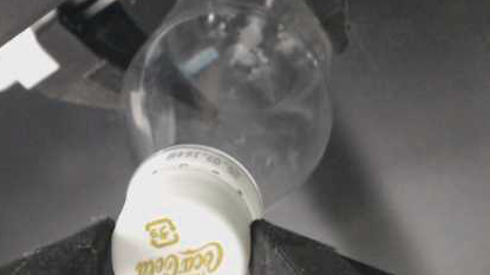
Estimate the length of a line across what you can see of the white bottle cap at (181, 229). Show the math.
Physical size ≈ 2.8 cm
Endpoints: (120, 214), (249, 246)
Apparent size = √((249 - 120)² + (246 - 214)²) = 133 px
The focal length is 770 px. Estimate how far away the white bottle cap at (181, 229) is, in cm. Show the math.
Distance from the camera = focal length × physical size / apparent size = 770 × 2.8 / 133 = 16.2 cm
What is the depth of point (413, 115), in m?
0.340
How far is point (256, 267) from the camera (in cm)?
15.3
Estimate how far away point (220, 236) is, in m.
0.158
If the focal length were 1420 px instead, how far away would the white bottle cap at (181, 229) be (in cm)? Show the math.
Distance from the camera = focal length × physical size / apparent size = 1420 × 2.8 / 133 = 29.9 cm
